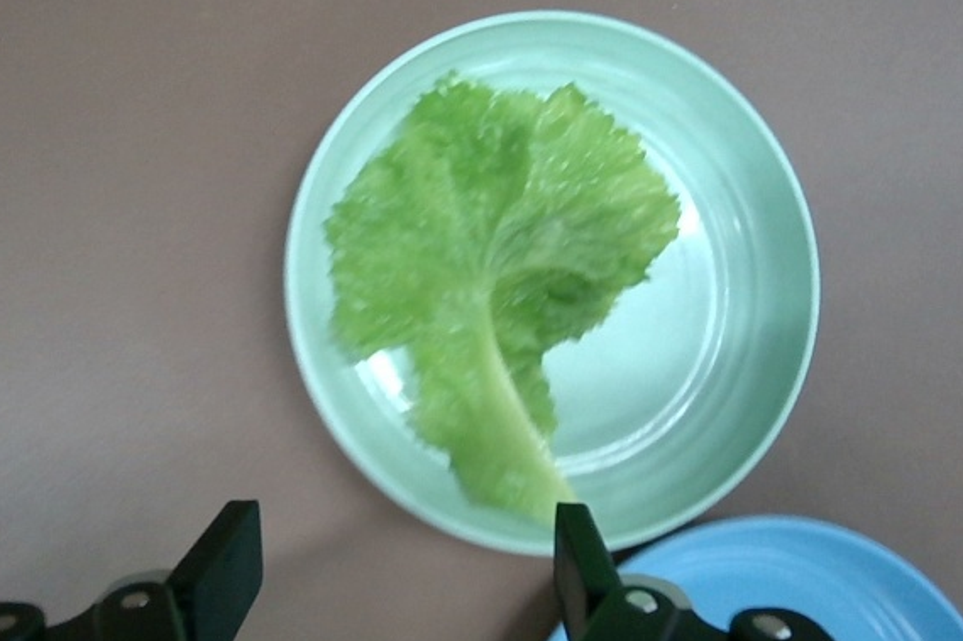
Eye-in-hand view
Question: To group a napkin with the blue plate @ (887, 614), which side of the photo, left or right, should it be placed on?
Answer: right

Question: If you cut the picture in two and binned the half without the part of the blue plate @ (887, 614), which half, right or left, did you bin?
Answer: left

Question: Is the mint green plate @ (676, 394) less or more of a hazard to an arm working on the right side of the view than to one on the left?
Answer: more

